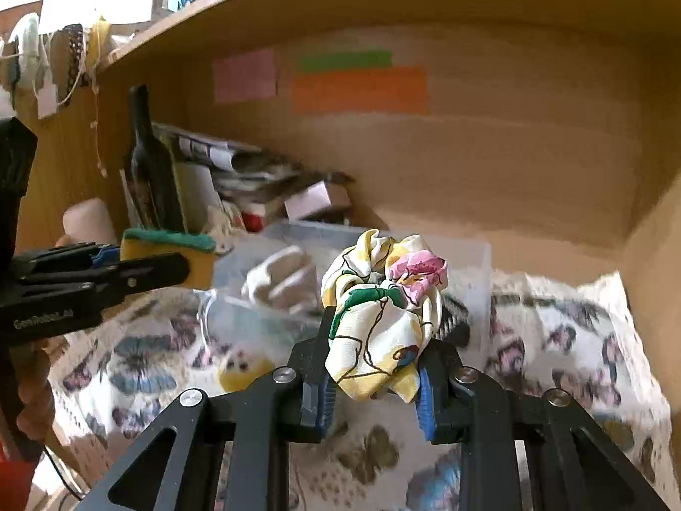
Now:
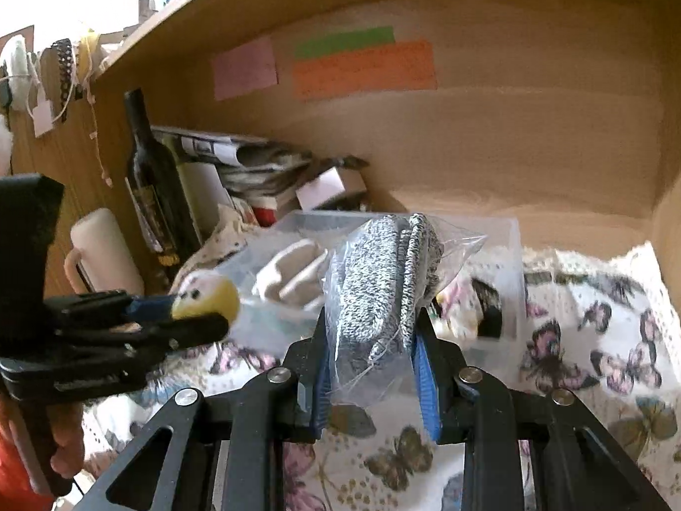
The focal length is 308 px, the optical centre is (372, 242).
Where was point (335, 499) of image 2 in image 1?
[308, 489]
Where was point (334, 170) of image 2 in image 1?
[321, 184]
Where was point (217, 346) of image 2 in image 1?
[200, 342]
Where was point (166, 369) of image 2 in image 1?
[150, 360]
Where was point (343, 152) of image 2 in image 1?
[332, 167]
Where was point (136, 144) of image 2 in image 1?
[136, 138]
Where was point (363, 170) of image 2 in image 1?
[349, 186]
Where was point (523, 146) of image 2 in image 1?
[503, 175]
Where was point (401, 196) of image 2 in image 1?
[383, 214]
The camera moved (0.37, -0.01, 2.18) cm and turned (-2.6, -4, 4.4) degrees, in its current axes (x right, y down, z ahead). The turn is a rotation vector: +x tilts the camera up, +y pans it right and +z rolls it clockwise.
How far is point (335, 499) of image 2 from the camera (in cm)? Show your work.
Same point in image 1: (308, 489)
Lens distortion: too large to triangulate
Depth ≈ 13.9 cm
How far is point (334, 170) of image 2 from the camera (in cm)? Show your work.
Same point in image 1: (321, 184)
Lens distortion: small
With the camera's turn undone = (321, 184) rotated by (2.6, 4, -4.4) degrees = (338, 173)
Disparity in x = 338 - 334 = 4 px, too small to triangulate
Depth ≈ 38.8 cm
